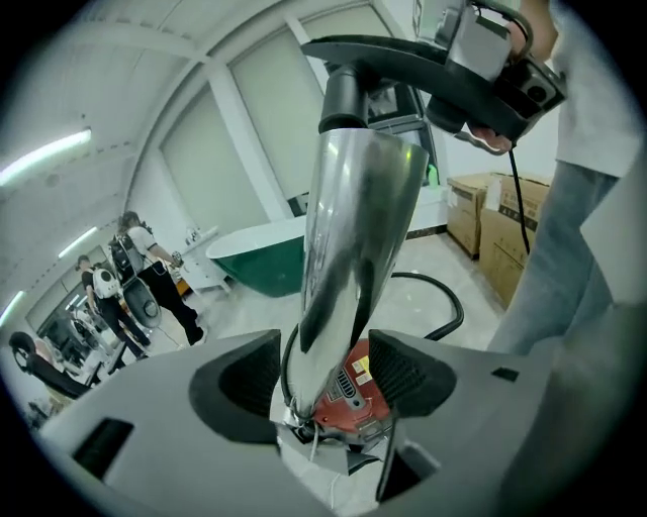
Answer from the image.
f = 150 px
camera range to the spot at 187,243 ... 196 centimeters
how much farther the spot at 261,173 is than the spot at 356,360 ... 103 centimeters
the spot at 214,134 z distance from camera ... 128 centimeters
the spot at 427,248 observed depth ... 123 centimeters
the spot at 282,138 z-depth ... 129 centimeters
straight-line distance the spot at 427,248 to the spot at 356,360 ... 126 centimeters
